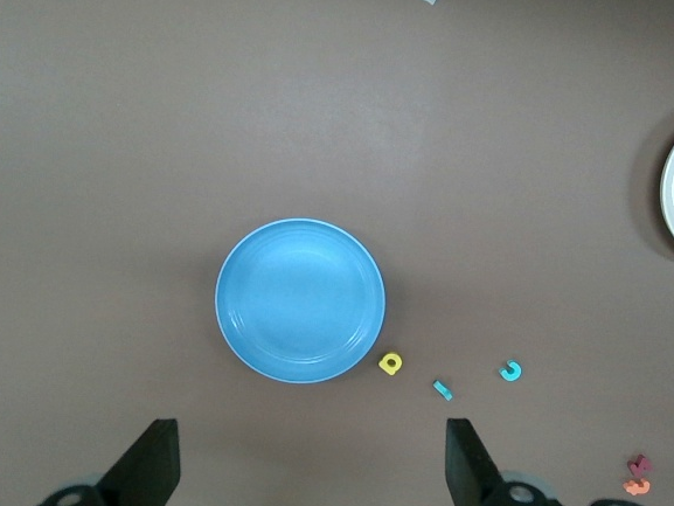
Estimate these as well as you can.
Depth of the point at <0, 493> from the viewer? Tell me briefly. The point at <0, 493> lies at roughly 59 centimeters from the camera.
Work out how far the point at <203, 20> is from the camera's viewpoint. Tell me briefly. The camera is separated from the point at <203, 20> by 51 centimeters.
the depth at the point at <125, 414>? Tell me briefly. The depth of the point at <125, 414> is 57 centimeters.
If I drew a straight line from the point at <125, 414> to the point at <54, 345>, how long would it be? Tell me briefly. Straight-line distance, the point at <125, 414> to the point at <54, 345>: 12 centimeters.
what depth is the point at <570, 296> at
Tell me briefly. The range from the camera to the point at <570, 296> is 55 centimeters.
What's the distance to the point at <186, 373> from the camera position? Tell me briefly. From the lens, the point at <186, 373> is about 57 centimeters away.
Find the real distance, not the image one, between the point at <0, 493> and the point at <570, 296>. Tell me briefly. The point at <570, 296> lies at a distance from the point at <0, 493> of about 77 centimeters.
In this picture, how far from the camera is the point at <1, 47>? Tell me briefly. The range from the camera to the point at <1, 47> is 51 centimeters.
